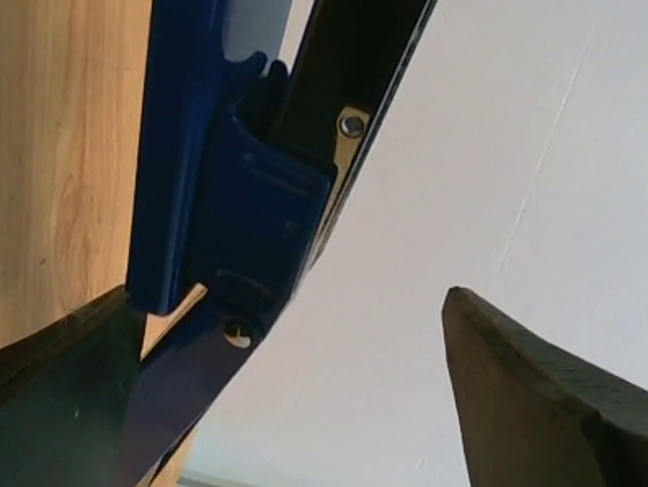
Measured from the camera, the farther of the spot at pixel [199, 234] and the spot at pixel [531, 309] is the spot at pixel [531, 309].
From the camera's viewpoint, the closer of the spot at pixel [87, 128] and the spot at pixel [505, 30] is the spot at pixel [87, 128].
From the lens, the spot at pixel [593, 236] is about 530 millimeters away.
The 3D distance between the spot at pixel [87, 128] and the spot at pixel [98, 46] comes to 23 millimeters.
